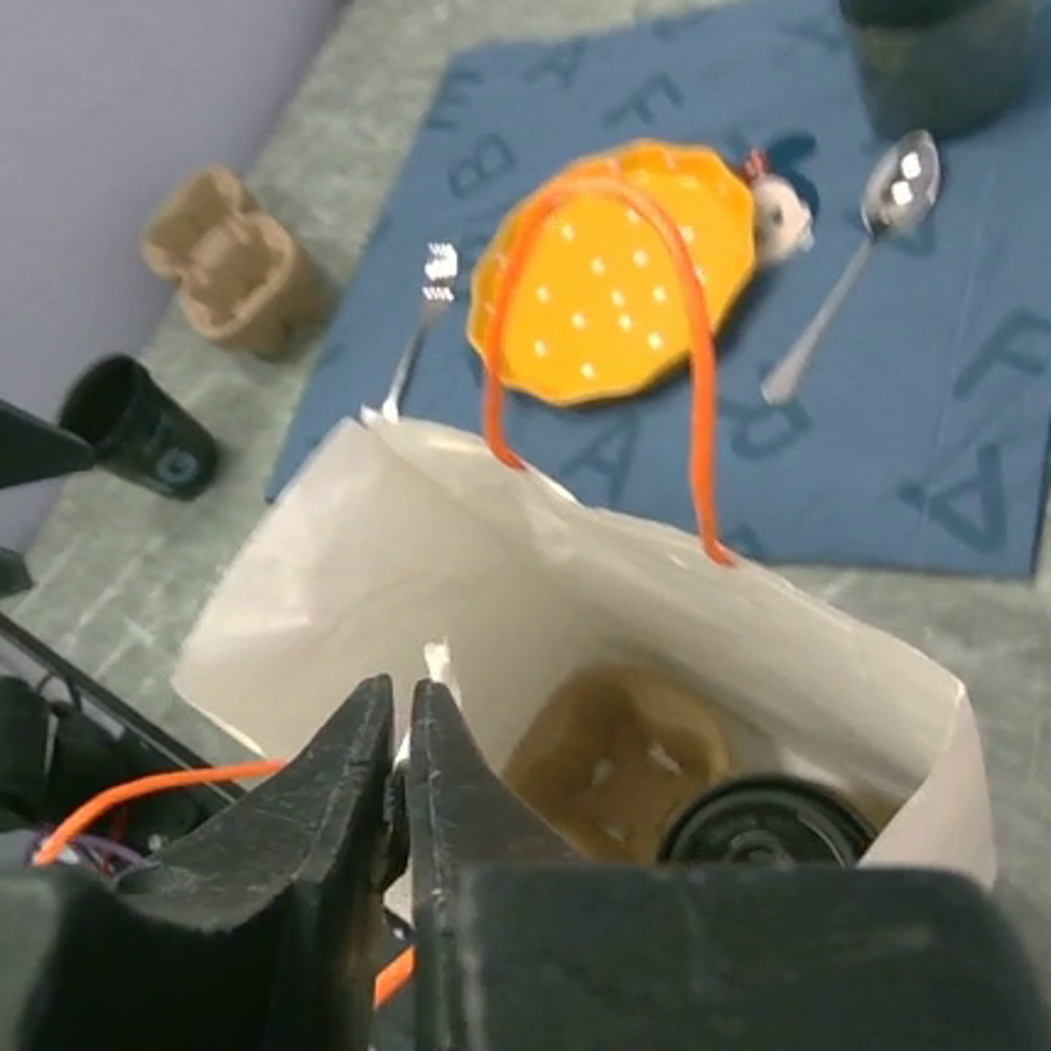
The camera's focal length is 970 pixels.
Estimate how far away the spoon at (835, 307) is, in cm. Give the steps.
Real size ≈ 17.0 cm
Edges: (781, 403), (932, 139)
Apparent size = √((932 − 781)² + (403 − 139)²) = 304 px
Depth = focal length × real size / apparent size = 970 × 17.0 / 304 = 54.2 cm
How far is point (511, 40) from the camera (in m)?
0.791
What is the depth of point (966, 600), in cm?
46.3
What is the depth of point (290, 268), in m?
0.732
